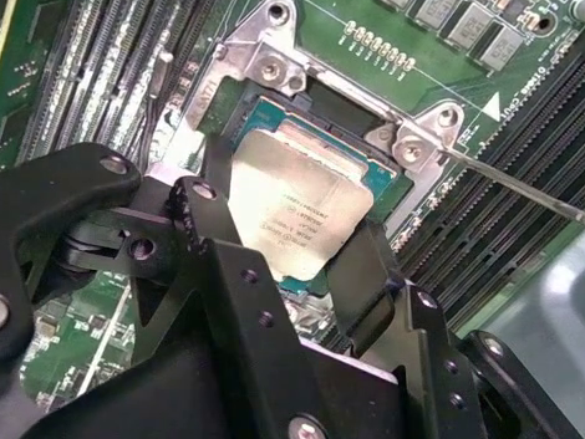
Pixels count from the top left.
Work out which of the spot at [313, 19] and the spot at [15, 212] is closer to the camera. the spot at [15, 212]
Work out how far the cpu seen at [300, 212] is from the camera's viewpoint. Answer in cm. 14.9 cm
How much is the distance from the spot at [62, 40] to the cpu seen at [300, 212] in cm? 8.2 cm
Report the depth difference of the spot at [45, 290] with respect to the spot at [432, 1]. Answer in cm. -2.9 cm
